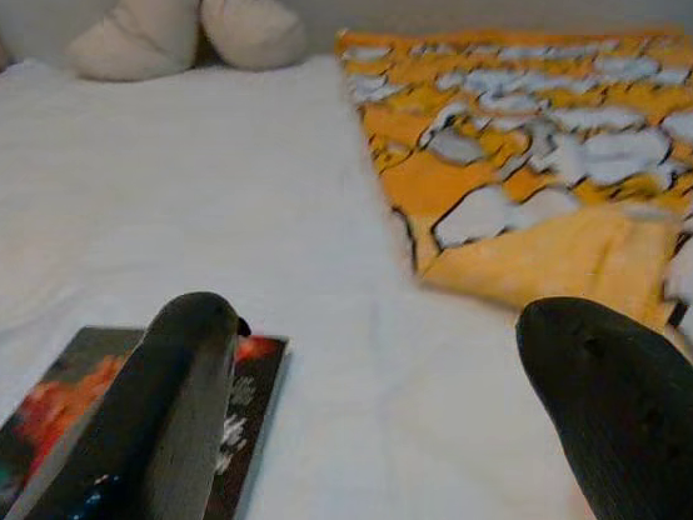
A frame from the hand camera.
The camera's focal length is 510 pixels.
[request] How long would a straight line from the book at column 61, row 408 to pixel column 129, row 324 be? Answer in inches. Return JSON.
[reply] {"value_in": 3.2}
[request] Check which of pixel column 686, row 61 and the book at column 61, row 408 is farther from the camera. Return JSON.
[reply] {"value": "pixel column 686, row 61"}
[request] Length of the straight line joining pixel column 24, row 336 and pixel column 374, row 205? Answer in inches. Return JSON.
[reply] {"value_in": 12.0}
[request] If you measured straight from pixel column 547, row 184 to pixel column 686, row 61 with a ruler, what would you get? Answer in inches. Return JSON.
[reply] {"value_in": 25.4}
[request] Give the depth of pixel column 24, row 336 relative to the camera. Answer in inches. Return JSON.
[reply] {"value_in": 13.3}
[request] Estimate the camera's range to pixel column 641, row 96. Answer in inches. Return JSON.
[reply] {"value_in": 28.9}
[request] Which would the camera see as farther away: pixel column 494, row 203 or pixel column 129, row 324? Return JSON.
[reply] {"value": "pixel column 494, row 203"}
